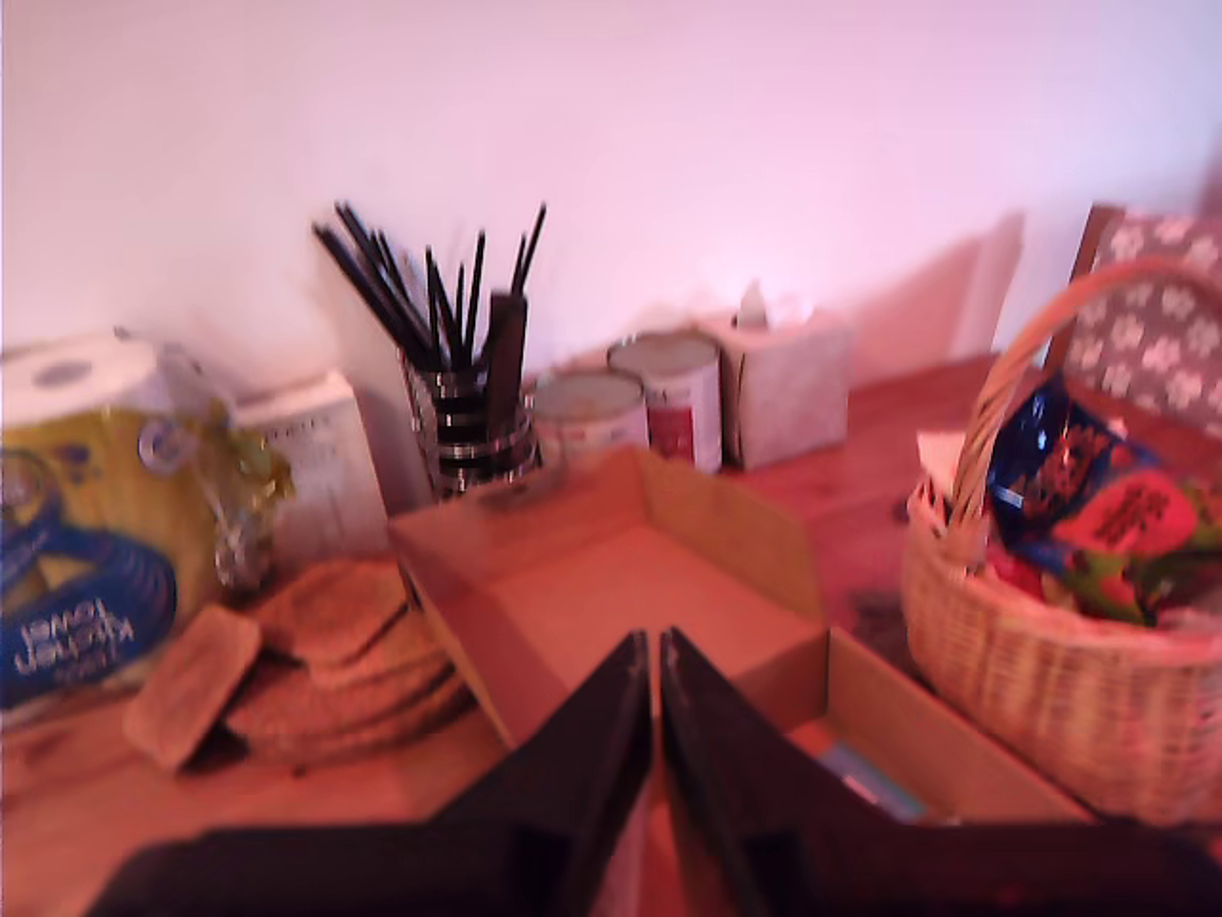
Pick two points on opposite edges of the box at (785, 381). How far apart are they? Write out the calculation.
Physical size ≈ 12.0 cm
Endpoints: (722, 395), (849, 368)
Apparent size = √((849 - 722)² + (395 - 368)²) = 130 px
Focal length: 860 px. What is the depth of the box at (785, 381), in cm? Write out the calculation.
Depth = focal length · physical size / apparent size = 860 · 12.0 / 130 = 79.4 cm
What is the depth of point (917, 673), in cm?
54.7
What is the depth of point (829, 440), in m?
0.817
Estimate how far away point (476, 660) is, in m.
0.520
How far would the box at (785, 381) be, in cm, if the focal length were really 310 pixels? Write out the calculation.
Depth = focal length · physical size / apparent size = 310 · 12.0 / 130 = 28.6 cm
